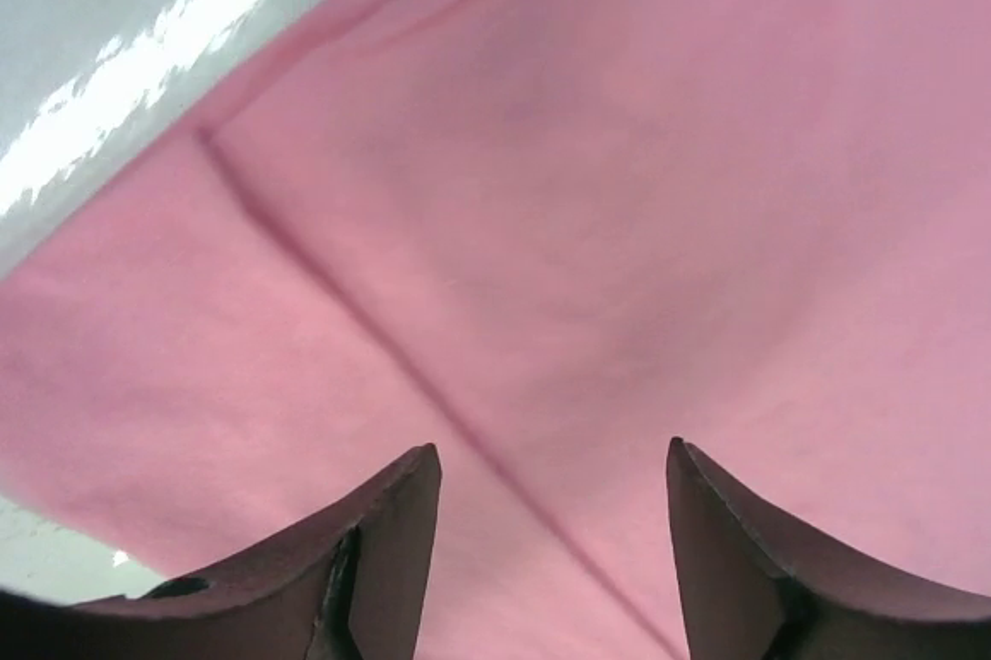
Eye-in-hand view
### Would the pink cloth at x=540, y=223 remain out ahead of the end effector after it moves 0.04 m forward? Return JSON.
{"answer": true}

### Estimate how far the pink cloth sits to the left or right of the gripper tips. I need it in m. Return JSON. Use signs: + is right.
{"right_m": -0.003}

